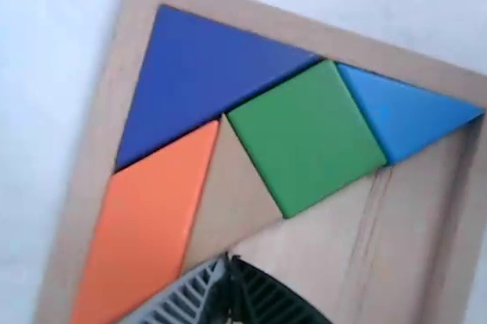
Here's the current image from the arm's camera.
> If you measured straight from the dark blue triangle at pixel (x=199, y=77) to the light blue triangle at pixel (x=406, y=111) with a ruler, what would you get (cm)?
6.4 cm.
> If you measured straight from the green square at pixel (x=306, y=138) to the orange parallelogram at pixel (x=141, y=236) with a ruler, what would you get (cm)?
5.6 cm.
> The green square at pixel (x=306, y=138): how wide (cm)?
3.6 cm.
